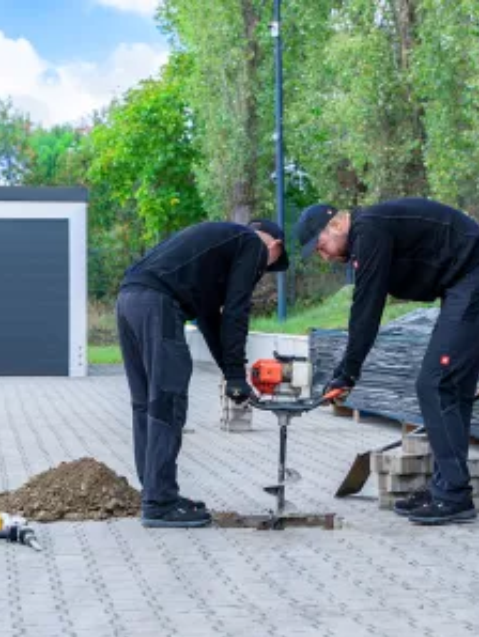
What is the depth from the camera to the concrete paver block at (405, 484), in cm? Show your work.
Edges: (377, 482), (426, 483)
Physical size parallel to the image plane ≈ 33.0 cm
Apparent size = √((426 - 377)² + (483 - 482)²) = 49 px
Focal length ≈ 1480 px
Depth = focal length × physical size / apparent size = 1480 × 33.0 / 49 = 996.7 cm
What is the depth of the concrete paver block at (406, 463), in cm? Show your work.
Edges: (381, 463), (431, 463)
Physical size parallel to the image plane ≈ 33.8 cm
Apparent size = 431 - 381 = 50 px
Depth = focal length × physical size / apparent size = 1480 × 33.8 / 50 = 1000.5 cm
